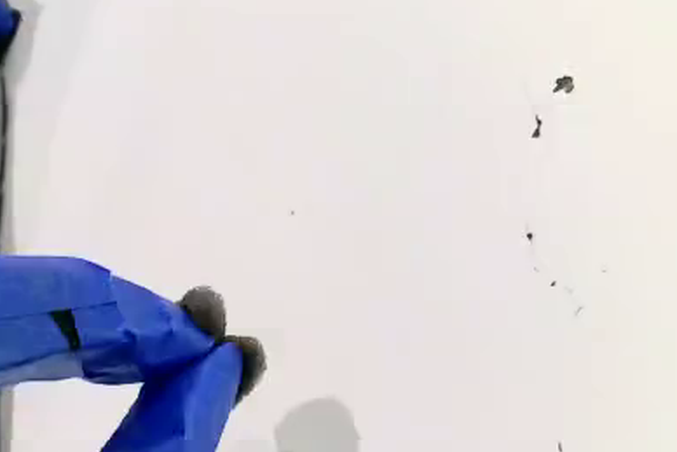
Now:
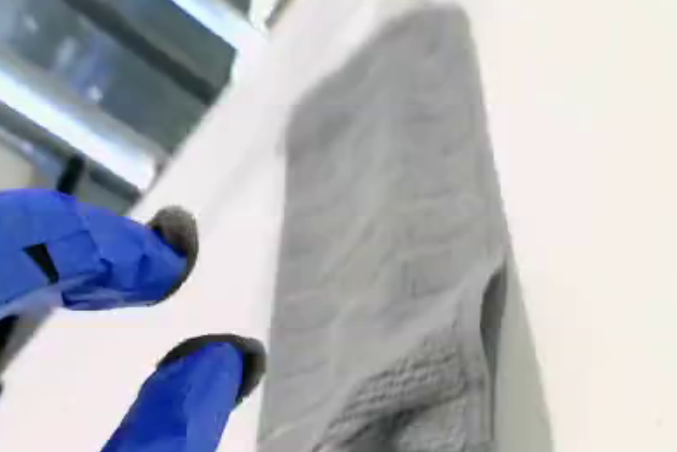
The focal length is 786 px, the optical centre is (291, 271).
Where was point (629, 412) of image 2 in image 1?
[275, 217]
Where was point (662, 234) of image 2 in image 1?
[307, 36]
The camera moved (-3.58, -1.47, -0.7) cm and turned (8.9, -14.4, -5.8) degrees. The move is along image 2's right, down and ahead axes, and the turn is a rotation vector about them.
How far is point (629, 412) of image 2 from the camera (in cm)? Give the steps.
Same point in image 1: (275, 217)
Lens distortion: small
With the camera's turn undone = (275, 217) rotated by (-8.9, 14.4, 5.8) degrees = (475, 349)
Disparity in x = 475 - 629 = -154 px
Pixels from centre = 475 - 291 = 184 px
Depth = (focal length * move right - pixels from centre * move ahead) / disparity = (786 * (-3.58) - 184 * (-0.7)) / (-154) = (-2813.88 - (-128.8)) / (-154) = -2685.08 / (-154) = 17.4 cm
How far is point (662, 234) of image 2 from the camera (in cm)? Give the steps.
Same point in image 1: (307, 36)
Lens distortion: small
With the camera's turn undone = (307, 36) rotated by (-8.9, 14.4, 5.8) degrees = (524, 171)
Disparity in x = 524 - 662 = -138 px
Pixels from centre = 524 - 291 = 233 px
Depth = (focal length * move right - pixels from centre * move ahead) / disparity = (786 * (-3.58) - 233 * (-0.7)) / (-138) = (-2813.88 - (-163.1)) / (-138) = -2650.78 / (-138) = 19.2 cm
